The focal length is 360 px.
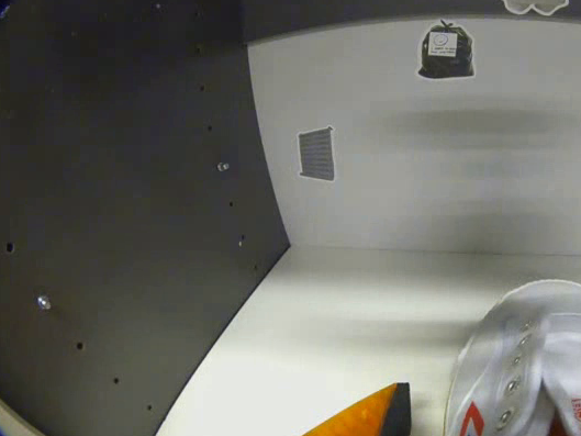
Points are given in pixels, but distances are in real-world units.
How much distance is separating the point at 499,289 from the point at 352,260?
4.95 inches

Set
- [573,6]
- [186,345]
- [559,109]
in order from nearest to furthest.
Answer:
[573,6]
[559,109]
[186,345]

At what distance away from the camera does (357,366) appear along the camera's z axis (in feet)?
0.619

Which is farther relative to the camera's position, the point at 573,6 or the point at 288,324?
the point at 288,324

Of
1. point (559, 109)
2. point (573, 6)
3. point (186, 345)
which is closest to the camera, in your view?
point (573, 6)

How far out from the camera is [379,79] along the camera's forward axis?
0.212 metres

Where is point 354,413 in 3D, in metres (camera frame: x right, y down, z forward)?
(0.016, 0.083, 0.114)

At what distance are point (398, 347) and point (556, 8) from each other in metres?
0.257

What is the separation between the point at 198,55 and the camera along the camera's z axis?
21.7cm

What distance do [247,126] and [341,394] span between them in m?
0.225

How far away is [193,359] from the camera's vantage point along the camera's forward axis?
0.223 m

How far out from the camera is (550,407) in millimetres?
69

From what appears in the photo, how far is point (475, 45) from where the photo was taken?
16.9cm

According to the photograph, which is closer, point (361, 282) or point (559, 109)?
point (559, 109)

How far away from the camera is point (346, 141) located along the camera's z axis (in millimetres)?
251

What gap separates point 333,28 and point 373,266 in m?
0.208

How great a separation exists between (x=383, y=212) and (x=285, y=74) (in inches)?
5.73

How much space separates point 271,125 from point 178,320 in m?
0.174

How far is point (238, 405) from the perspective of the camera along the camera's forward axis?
18.3 cm

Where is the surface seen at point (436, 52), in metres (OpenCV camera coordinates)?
(0.079, -0.119, 0.183)

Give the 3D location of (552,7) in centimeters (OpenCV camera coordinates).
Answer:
(13.1, -14.9, 12.8)

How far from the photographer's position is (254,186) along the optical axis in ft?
0.959

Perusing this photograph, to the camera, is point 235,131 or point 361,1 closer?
point 361,1
